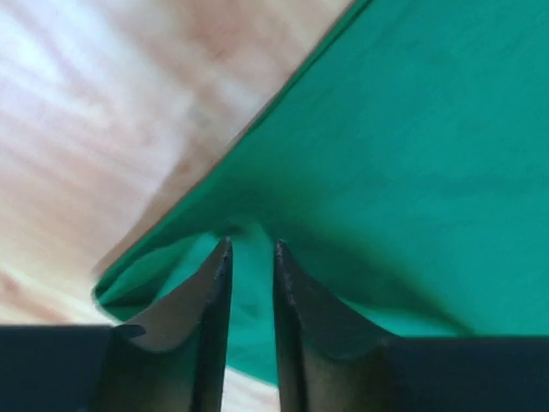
Q1. What is the projected distance from the fingertips to the green cloth at column 420, row 166 along the approach direction in cm? No need to be exact. Just the number.
A1. 9

Q2. Could you tell me how far to the left or right the green cloth at column 420, row 166 is from the fingers in cm? No need to be exact. Just the number. Positive means left.
A2. -9

